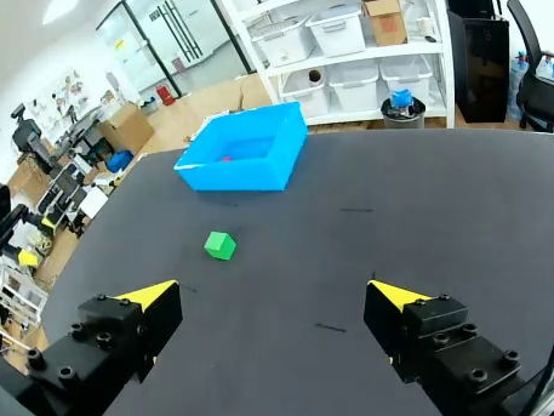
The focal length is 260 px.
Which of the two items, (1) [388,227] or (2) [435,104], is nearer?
(1) [388,227]

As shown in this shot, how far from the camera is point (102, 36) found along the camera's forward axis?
3148 millimetres

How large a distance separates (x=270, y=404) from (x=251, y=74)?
361.1 centimetres

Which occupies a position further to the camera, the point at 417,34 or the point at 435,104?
the point at 435,104

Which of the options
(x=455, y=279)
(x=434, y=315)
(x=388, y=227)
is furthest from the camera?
(x=388, y=227)

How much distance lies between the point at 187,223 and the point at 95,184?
312.3cm

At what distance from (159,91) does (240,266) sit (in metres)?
4.380

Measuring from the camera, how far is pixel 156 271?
16.30 inches

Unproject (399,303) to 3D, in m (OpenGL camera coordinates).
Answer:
(0.044, -0.035, -0.080)

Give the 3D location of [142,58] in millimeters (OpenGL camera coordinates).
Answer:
(-2365, 2549, -3450)

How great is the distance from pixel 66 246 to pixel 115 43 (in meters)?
3.565

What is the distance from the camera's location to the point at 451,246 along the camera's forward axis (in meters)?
0.244

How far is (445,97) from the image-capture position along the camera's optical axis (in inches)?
45.48

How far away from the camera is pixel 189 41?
121.90 inches

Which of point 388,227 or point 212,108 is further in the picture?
point 212,108

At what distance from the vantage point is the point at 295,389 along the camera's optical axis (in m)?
0.218

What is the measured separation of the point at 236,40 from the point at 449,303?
3753 mm

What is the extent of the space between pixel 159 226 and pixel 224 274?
227 millimetres

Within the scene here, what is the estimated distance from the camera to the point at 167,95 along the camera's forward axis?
3.742m

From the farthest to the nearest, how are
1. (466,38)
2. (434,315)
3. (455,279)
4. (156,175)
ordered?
1. (466,38)
2. (156,175)
3. (455,279)
4. (434,315)

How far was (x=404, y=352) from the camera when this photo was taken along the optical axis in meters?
0.070

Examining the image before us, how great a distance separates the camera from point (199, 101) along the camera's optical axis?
3253mm

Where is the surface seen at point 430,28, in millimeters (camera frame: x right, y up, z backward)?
(843, 978, -957)
